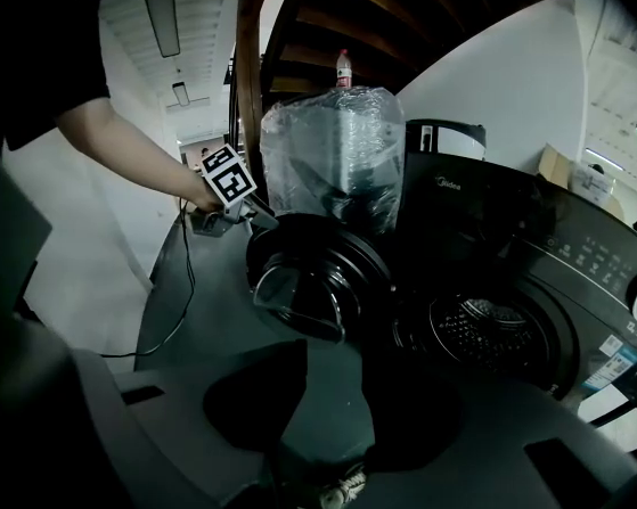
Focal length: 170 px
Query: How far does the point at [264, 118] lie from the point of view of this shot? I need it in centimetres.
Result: roughly 73.5 centimeters
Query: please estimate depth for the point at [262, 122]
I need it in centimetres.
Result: roughly 76.6 centimeters
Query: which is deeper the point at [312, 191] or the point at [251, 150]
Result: the point at [251, 150]
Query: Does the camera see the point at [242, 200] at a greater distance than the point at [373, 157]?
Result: no
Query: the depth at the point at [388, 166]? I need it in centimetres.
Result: roughly 64.8 centimeters
